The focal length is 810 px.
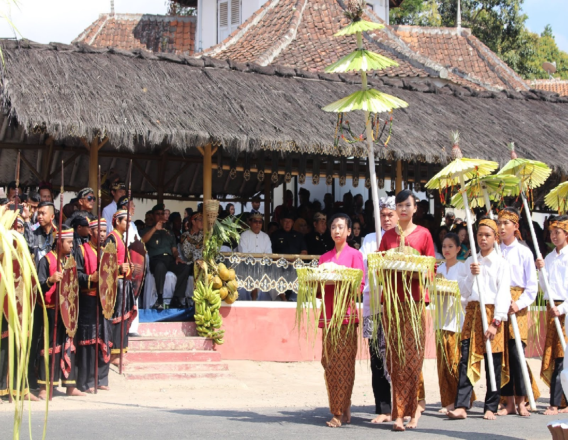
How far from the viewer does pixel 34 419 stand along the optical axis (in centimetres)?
695

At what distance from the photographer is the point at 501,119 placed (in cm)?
1453

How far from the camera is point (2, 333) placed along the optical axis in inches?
320

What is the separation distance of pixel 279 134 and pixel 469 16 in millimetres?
22759

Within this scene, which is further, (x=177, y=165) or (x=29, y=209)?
(x=177, y=165)

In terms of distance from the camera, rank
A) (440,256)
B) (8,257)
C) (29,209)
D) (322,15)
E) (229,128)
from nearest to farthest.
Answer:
(8,257) < (29,209) < (229,128) < (440,256) < (322,15)

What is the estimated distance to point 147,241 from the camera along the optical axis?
448 inches

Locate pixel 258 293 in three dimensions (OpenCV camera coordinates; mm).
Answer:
(-377, 1090, 11875)

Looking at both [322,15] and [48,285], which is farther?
[322,15]

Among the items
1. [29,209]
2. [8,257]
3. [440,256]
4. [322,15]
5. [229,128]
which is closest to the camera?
[8,257]

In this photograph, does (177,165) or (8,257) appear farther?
(177,165)

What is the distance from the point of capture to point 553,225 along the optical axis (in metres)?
8.55

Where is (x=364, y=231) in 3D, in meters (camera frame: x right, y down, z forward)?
(1.37, 0.19, 13.74)

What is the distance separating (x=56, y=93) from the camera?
10.8 meters

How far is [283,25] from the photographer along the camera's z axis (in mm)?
21859

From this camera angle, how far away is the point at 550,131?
577 inches

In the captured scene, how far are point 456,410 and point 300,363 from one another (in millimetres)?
4328

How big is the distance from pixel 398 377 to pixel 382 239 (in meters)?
1.18

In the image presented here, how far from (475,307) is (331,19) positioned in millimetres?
16215

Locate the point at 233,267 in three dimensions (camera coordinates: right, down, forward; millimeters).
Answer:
(-707, 667, 11305)

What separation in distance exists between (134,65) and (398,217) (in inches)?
269

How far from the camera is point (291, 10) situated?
22.3 meters

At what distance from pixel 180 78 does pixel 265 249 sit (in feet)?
9.66
